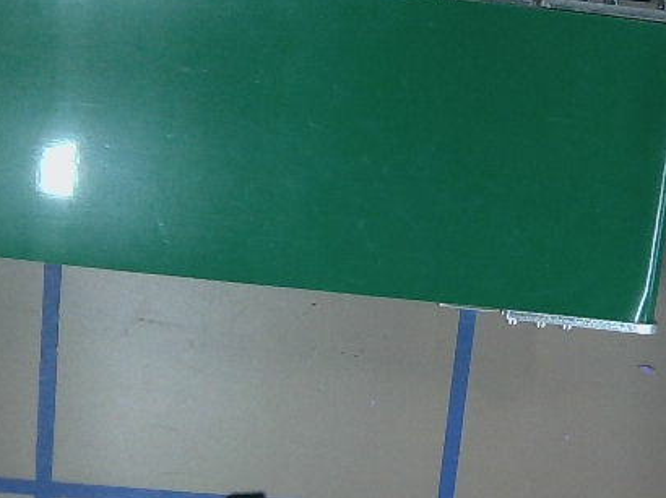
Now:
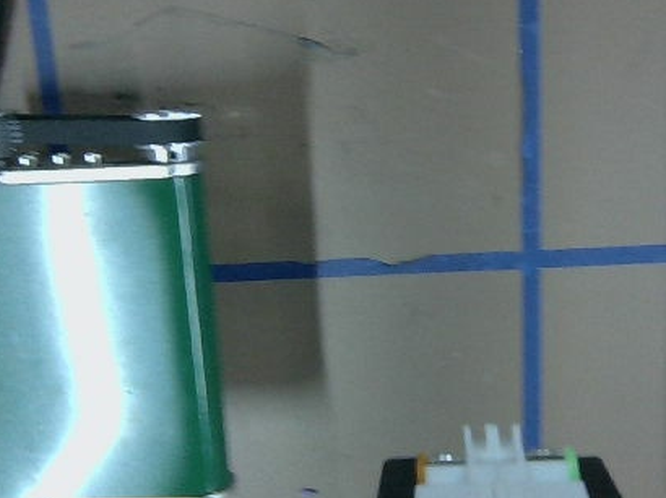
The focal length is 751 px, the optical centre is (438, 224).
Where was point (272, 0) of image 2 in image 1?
out of view
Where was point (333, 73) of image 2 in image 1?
out of view
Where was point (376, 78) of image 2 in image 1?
out of view
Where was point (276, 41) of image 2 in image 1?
out of view
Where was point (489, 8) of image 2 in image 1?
out of view
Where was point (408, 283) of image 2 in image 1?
out of view
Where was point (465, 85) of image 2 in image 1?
out of view
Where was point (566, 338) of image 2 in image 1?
out of view
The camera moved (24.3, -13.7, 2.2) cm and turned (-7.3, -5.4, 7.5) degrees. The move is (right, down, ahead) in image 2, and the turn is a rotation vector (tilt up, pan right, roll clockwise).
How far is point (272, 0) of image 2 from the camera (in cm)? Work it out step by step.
Same point in image 1: out of view, so can't triangulate
Depth by eye ≈ 35.4 cm
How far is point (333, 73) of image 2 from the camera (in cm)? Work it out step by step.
Same point in image 1: out of view, so can't triangulate
Depth by eye ≈ 36.2 cm
